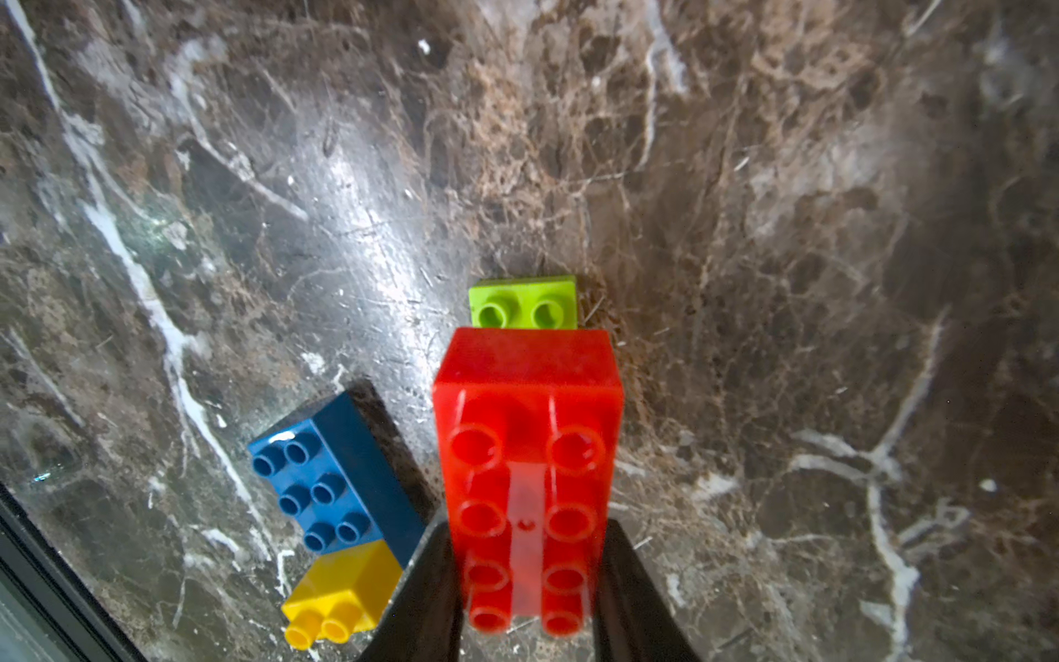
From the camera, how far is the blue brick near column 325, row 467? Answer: The camera is separated from the blue brick near column 325, row 467 by 5.1in.
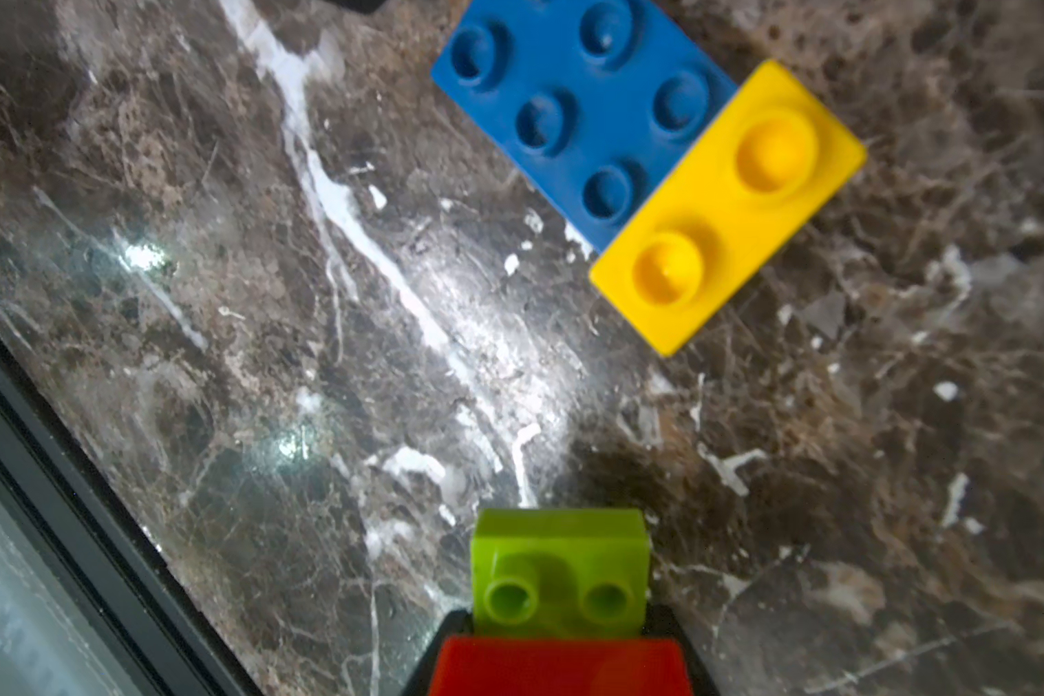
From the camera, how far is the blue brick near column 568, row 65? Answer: The camera is separated from the blue brick near column 568, row 65 by 3.0in.
